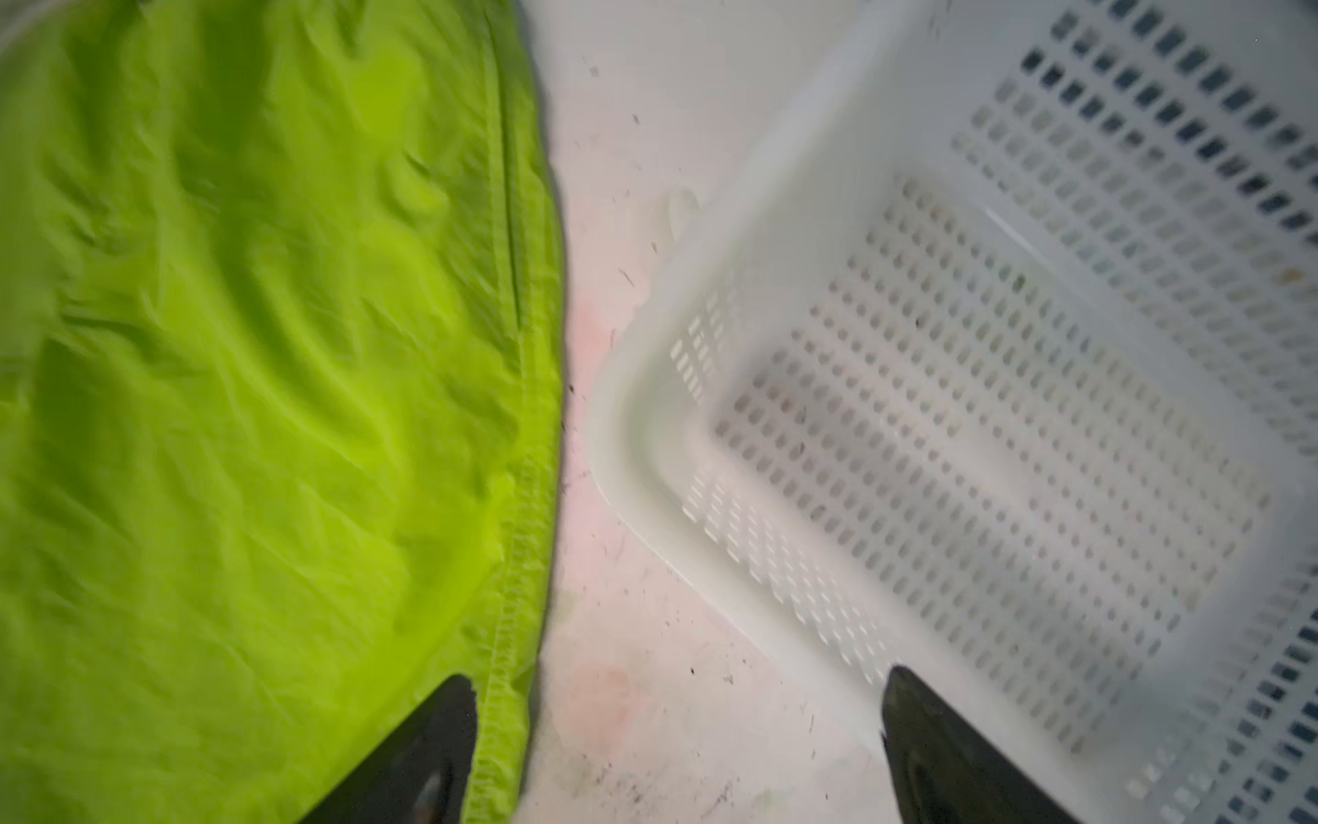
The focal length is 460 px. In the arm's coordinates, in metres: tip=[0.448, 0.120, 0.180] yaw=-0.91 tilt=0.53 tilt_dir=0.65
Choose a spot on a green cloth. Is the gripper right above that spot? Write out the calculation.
Green cloth: pixel (281, 255)
Spot straight below the gripper: (663, 542)
Gap right in the image ~ -0.201 m
Gap up in the image ~ 0.145 m
Image right, in the arm's axes = (cos(yaw), sin(yaw)) = (cos(-0.91), sin(-0.91)) = (0.614, -0.790)
Image up, in the arm's axes = (-sin(yaw), cos(yaw)) = (0.790, 0.614)
Move = gap right * image right + gap up * image up = -0.201 * (0.614, -0.790) + 0.145 * (0.790, 0.614) = (-0.009, 0.248) m
Goal = tip + move = (0.448, 0.120) + (-0.009, 0.248) = (0.439, 0.368) m
Distance to move = sqrt((-0.009)**2 + 0.248**2) = 0.248 m
Lined up (within 0.02 m)? 0.248 >= 0.02, so no
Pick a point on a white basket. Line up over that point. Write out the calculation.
White basket: pixel (954, 430)
Spot straight below the gripper: (663, 542)
Gap right in the image ~ 0.165 m
Gap up in the image ~ 0.058 m
Image right, in the arm's axes = (cos(yaw), sin(yaw)) = (cos(-0.91), sin(-0.91)) = (0.614, -0.790)
Image up, in the arm's axes = (-sin(yaw), cos(yaw)) = (0.790, 0.614)
Move = gap right * image right + gap up * image up = 0.165 * (0.614, -0.790) + 0.058 * (0.790, 0.614) = (0.147, -0.095) m
Goal = tip + move = (0.448, 0.120) + (0.147, -0.095) = (0.595, 0.025) m
Distance to move = sqrt(0.147**2 + (-0.095)**2) = 0.175 m
Lined up before the move (within 0.02 m)? 0.175 >= 0.02, so no
